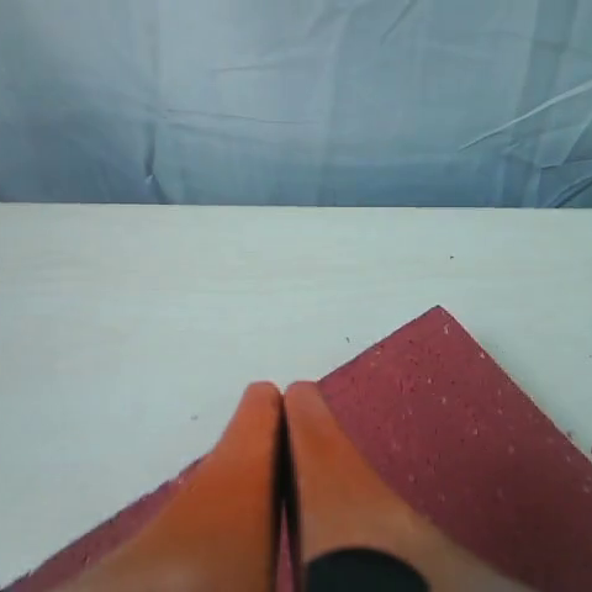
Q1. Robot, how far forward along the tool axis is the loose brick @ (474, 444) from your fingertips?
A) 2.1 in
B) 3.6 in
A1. B

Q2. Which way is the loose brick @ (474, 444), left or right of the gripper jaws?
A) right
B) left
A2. A

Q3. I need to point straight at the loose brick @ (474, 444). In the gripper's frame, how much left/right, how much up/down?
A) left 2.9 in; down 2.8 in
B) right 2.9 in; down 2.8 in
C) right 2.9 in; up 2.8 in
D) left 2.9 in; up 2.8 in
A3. B

